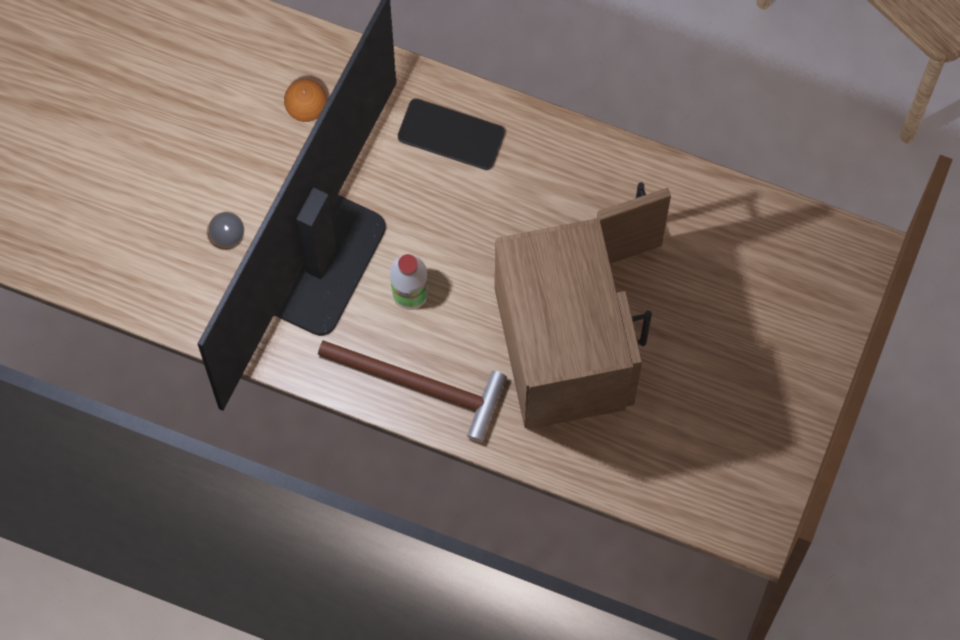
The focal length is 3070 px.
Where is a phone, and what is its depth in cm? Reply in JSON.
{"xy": [451, 134], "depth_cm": 486.6}
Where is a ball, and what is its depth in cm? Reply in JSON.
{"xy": [226, 229], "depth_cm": 477.3}
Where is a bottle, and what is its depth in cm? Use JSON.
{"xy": [409, 282], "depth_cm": 467.9}
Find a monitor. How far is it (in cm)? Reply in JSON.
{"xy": [301, 227], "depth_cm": 457.0}
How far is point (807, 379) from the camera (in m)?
4.762
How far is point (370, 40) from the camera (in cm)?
448.3
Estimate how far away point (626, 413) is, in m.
4.747
